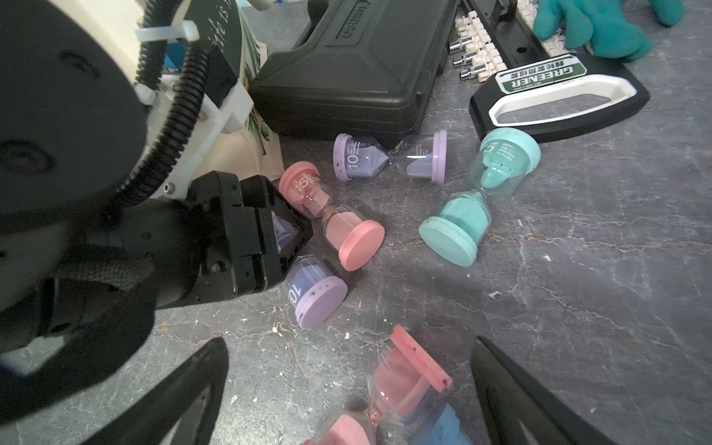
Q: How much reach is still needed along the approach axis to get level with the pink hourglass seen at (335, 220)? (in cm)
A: 12.8 centimetres
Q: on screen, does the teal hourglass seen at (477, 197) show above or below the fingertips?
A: above
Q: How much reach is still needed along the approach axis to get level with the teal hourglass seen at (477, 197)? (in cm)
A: 10.9 centimetres
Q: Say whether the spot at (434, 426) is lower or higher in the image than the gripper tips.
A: lower
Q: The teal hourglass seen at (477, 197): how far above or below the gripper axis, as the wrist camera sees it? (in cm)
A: 1.7 centimetres up
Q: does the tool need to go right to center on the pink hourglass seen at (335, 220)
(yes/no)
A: no
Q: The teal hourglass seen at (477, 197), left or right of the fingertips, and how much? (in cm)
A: 9.3 centimetres right
